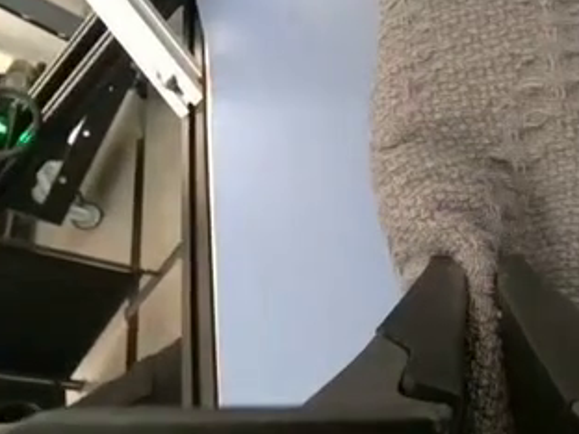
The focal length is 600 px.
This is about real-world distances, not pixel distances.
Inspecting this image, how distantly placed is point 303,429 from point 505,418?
56mm

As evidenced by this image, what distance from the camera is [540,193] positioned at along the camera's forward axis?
97mm

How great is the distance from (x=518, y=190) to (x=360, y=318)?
88 millimetres

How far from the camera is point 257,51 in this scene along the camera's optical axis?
294 mm

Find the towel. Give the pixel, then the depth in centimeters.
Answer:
(453, 245), 9.7 centimeters

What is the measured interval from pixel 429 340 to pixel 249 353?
0.150 meters

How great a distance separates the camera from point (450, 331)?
0.241 feet

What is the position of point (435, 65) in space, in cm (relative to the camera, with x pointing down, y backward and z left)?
(-2.9, -11.3, -2.8)

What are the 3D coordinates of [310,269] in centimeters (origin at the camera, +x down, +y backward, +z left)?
(1.8, -20.5, -0.8)

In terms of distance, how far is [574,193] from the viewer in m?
0.095

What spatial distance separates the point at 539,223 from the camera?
3.79 inches

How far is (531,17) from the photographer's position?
0.352ft

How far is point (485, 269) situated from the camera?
0.093m

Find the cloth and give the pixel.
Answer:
[511, 125]

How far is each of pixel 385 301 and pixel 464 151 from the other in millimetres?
78

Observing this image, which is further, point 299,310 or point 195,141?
point 195,141

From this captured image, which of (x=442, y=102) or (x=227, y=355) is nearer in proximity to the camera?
(x=442, y=102)

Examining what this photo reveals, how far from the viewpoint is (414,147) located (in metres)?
0.110
